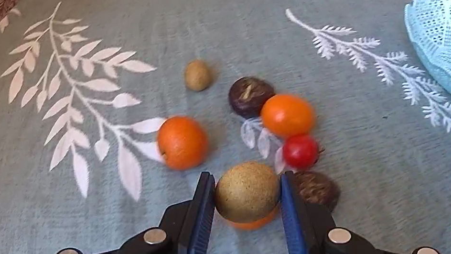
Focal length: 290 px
- If the dimpled orange fruit seen at (182, 143) slides right in the image, does the sideways gap between it and the round tomato seen at (300, 151) get smaller?
(A) yes (B) no
- A
- Trimming the picture from its left side, which would disappear sooner: the dimpled orange fruit seen at (182, 143) or the round tomato seen at (300, 151)?
(A) the dimpled orange fruit (B) the round tomato
- A
